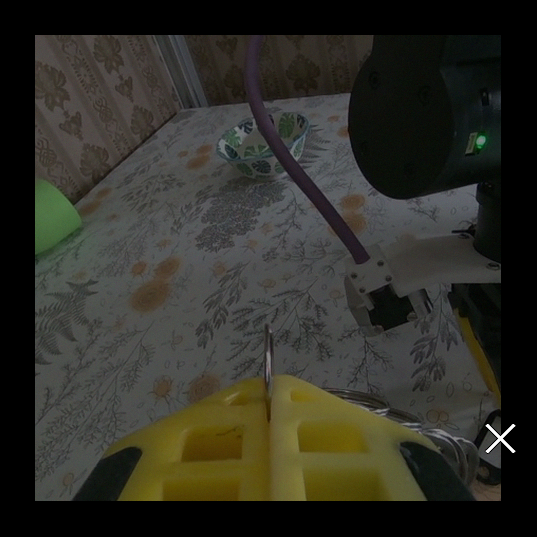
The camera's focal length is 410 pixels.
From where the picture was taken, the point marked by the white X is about 24.5 cm away.
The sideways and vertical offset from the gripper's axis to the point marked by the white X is 14.1 cm to the right and 13.8 cm down.
